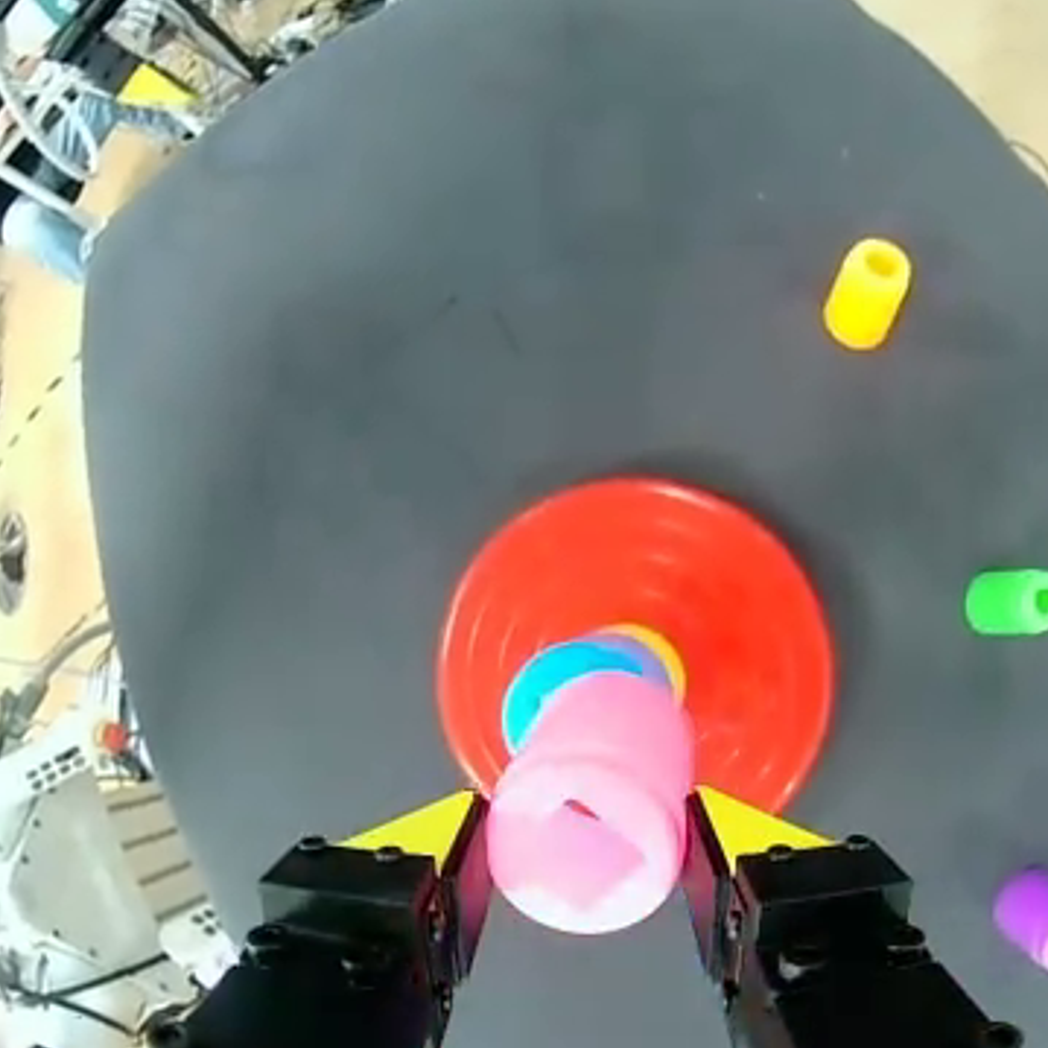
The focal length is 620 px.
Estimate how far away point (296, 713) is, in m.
0.30
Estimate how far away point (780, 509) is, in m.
0.26
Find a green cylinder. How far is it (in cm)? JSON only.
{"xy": [1008, 602], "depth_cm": 20.9}
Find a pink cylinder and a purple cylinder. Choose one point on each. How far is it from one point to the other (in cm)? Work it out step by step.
Pink cylinder: at (588, 821), depth ≈ 10.0 cm
Purple cylinder: at (1040, 915), depth ≈ 19.8 cm
Offset in the image plane ≈ 23.0 cm
Depth offset = 19.8 - 10.0 = 9.8 cm
Straight-line distance = √(offset in the image plane² + depth offset²) = √(23.0² + 9.8²) = 25.0 cm
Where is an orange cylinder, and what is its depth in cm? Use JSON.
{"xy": [871, 275], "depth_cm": 21.1}
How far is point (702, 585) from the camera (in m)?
0.25
